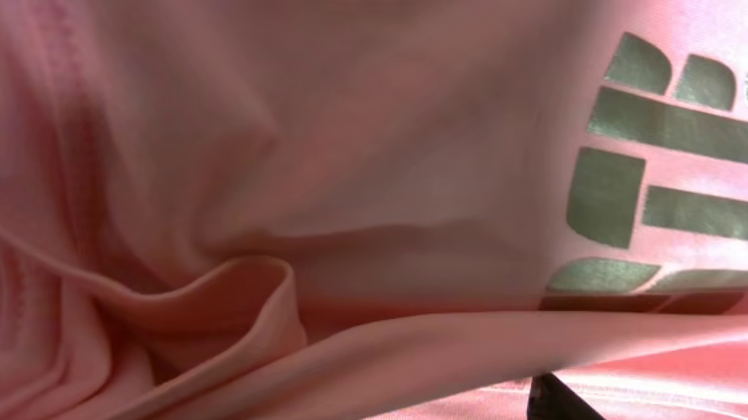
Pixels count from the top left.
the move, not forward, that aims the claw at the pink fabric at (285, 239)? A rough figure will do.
Left 3 cm; up 3 cm
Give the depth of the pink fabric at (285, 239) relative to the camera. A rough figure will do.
9 cm
